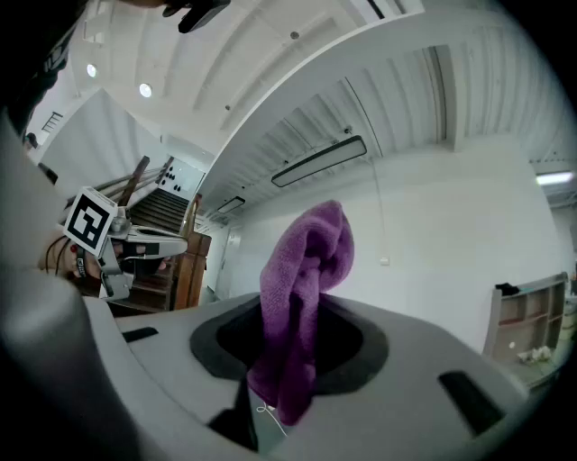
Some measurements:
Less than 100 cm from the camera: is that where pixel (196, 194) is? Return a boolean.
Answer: false
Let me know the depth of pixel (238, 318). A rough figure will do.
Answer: Estimated at 6 cm.
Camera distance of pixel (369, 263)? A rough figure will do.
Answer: Pixel (369, 263) sits about 112 cm away.
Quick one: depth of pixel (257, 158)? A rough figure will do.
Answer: It's 172 cm away.
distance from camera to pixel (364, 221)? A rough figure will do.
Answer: 128 cm, roughly.
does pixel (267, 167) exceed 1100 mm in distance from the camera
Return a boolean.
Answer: true
